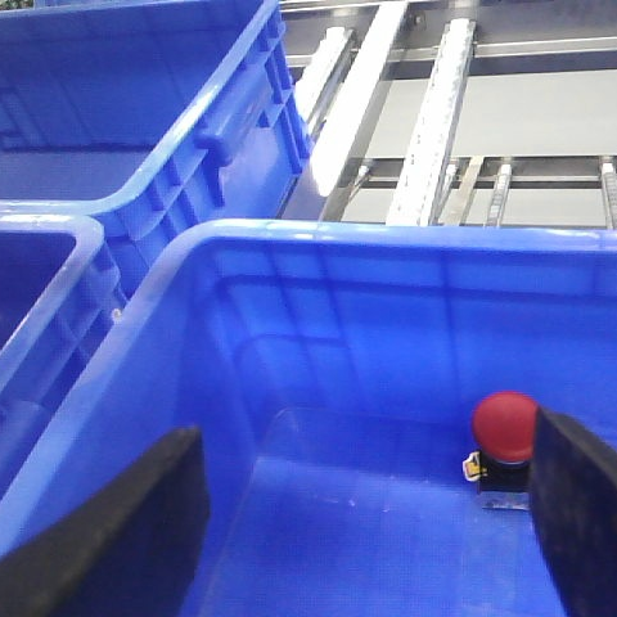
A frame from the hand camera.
Which way is the red button at (x=507, y=431), left or right of the gripper jaws?
Right
What's the depth of the red button at (x=507, y=431) in this frame in cm?
About 30.9 centimeters
